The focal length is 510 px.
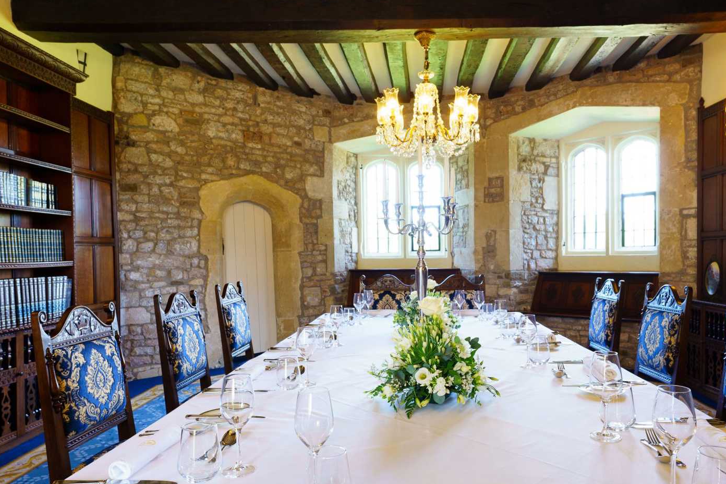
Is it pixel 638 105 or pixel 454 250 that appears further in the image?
pixel 454 250

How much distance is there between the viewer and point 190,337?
8.03 ft

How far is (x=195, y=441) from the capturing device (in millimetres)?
1072

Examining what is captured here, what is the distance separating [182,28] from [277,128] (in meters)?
2.32

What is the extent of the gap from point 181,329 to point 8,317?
191 cm

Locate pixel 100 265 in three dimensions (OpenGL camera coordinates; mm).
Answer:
(-2335, -229, -4780)

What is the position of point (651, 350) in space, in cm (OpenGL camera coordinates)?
(144, -54, -237)

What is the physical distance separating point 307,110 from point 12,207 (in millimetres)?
3383

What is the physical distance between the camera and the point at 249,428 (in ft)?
4.70

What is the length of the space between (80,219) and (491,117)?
175 inches

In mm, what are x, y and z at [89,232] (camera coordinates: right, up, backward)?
(-2363, 68, -4673)

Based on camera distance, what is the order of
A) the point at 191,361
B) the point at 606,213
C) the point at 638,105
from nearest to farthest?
the point at 191,361 < the point at 638,105 < the point at 606,213

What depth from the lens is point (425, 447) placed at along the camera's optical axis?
1.23m

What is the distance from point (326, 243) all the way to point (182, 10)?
10.1 ft

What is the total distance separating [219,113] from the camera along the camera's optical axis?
5689mm

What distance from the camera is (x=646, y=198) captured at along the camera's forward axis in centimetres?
553

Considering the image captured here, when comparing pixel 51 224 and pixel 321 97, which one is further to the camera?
pixel 321 97

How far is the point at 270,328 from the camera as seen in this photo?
6.10 meters

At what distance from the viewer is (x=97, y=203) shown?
4.79 m

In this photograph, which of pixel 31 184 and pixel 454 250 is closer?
pixel 31 184

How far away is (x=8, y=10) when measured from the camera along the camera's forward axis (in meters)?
3.82

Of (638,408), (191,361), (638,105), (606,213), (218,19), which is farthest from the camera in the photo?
(606,213)

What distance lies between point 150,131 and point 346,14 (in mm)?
2618
